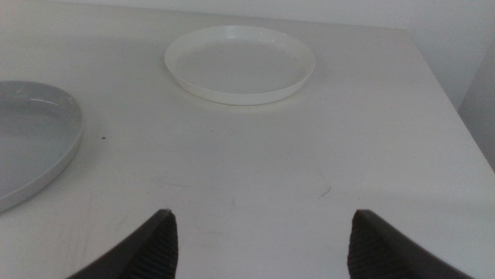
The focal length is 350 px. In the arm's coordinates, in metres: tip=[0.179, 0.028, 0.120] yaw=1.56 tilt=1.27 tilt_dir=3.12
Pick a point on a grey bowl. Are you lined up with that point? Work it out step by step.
Grey bowl: pixel (31, 147)
Spot straight below the gripper: below the picture
Offset right in the picture ≈ -0.203 m
Offset up in the picture ≈ 0.176 m
Picture right, in the arm's axes = (cos(yaw), sin(yaw)) = (cos(1.56), sin(1.56)) = (0.011, 1.000)
Picture up, in the arm's axes = (-sin(yaw), cos(yaw)) = (-1.000, 0.011)
Move = offset right · picture right + offset up · picture up = -0.203 · (0.011, 1.000) + 0.176 · (-1.000, 0.011) = (-0.178, -0.201) m
New position = tip + move = (0.179, 0.028) + (-0.178, -0.201) = (0.001, -0.173) m
Distance to move = √((-0.178)² + (-0.201)²) = 0.268 m
Lined up (within 0.02 m)? 0.268 ≥ 0.02, so no
